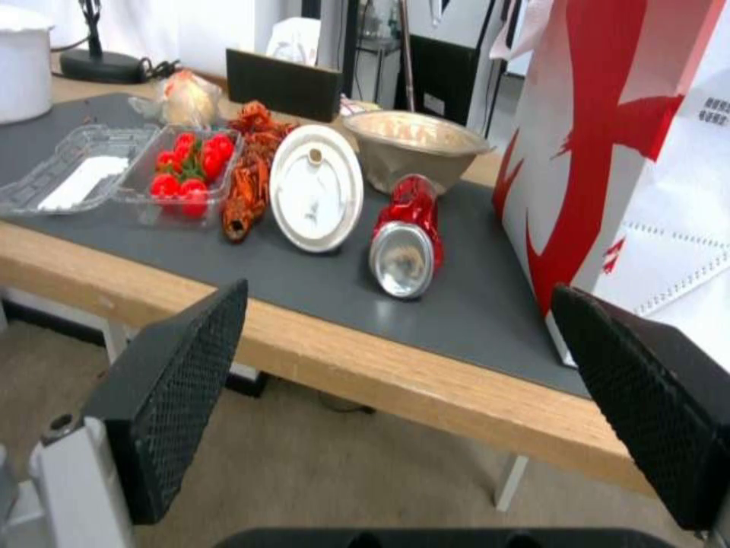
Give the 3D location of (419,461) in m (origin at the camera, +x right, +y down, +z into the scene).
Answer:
(0.164, 0.436, 1.163)

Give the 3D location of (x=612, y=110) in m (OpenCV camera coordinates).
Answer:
(0.176, -0.089, 0.264)

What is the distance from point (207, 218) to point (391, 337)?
208 millimetres

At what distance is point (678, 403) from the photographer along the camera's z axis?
0.074m

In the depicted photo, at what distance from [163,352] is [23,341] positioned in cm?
169.0

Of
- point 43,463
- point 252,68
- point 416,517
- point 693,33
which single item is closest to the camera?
point 43,463

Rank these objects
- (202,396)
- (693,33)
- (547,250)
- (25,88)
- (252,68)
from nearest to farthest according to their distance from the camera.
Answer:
(202,396), (693,33), (547,250), (25,88), (252,68)

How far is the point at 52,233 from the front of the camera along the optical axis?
32.4 cm

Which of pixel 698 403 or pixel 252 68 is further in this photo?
pixel 252 68

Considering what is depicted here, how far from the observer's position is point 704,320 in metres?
0.264

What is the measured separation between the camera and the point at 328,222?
35.0cm

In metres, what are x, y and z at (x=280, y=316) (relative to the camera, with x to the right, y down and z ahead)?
(-0.068, 0.024, 0.293)

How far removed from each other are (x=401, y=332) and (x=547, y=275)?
0.467ft

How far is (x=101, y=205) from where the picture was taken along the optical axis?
34.8 centimetres

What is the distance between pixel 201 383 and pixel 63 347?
1593 millimetres

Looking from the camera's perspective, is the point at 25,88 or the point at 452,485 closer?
the point at 25,88

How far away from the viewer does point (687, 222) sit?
0.241 metres

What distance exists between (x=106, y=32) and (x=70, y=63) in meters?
0.246

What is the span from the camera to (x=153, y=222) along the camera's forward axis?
357mm

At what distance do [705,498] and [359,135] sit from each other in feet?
1.430

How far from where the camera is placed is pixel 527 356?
0.301m

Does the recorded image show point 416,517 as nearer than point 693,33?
No

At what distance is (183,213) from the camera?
0.358m
